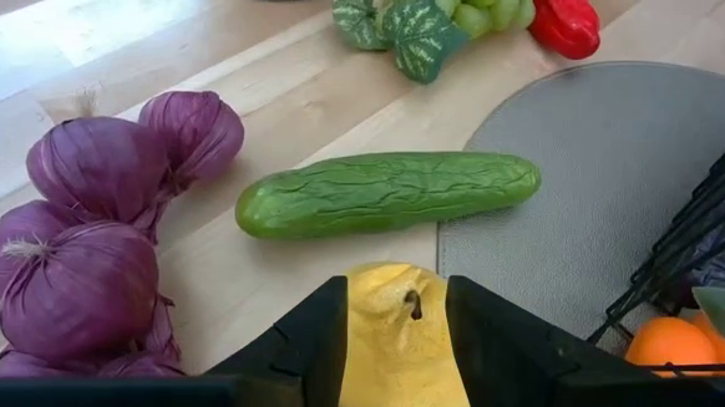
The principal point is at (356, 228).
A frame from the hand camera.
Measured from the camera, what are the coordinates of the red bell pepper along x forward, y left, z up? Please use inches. 11.6, -6.0, 5.8
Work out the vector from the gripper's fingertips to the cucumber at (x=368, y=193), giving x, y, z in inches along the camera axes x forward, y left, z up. 4.1, 0.2, 1.5
